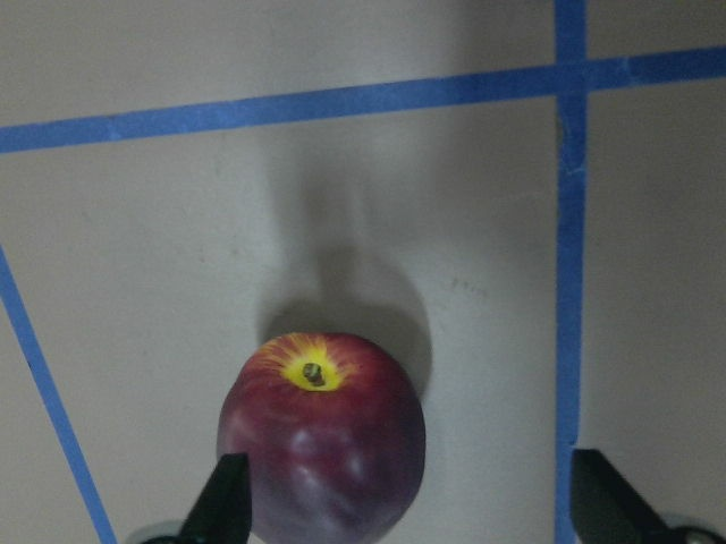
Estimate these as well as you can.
The maroon apple seen at (320, 436) and the spot at pixel (480, 95): distance, in m? Leave out the unit.
0.124
Which object, the spot at pixel (441, 421) or the maroon apple seen at (320, 436), has more distance to the camera?
spot at pixel (441, 421)
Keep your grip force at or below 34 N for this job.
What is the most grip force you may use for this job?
I may use at most 34 N of grip force.
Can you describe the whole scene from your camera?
A dark red fruit with a yellow patch around its stem sits on a pale greyish surface, casting a soft shadow. Blue tape lines cross the surface, and two dark gripper fingers show at the bottom of the view.
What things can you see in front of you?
I can see a dark red, apple-like fruit, strips of blue tape on a pale surface, and the dark tips of my gripper.
Give the depth of the spot at pixel (480, 95) relative to the camera. Measure in m. Leave out the unit.
0.173
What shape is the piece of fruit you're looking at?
Round, roughly a sphere
